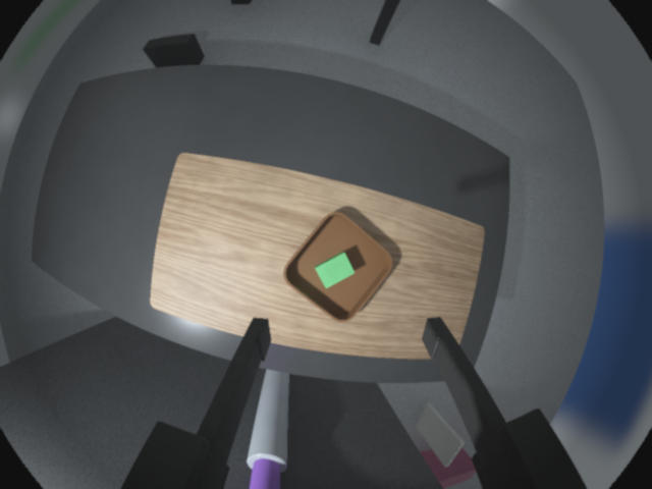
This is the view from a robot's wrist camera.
- From where this photo was taken, how far away is the tray at (328, 247)? (in mm)
= 367
- Find the distance between the block at (334, 269) and the camera. (in mm)
= 342
- Tell which is farther away: point (334, 293) or point (523, 211).
= point (523, 211)
- Camera-to-point (554, 196) range? (in mm)
= 1509
- Assess if point (116, 363) is at a larger distance from the camera than point (229, 171).
= Yes
- Where along the depth axis is point (170, 143), counting from the camera? (in mm)
= 335
- Tell me if point (211, 289) is nearer to the camera than 200 mm.
= No
- Can you estimate how far point (229, 171) is from point (334, 293)? (in mm)
= 266
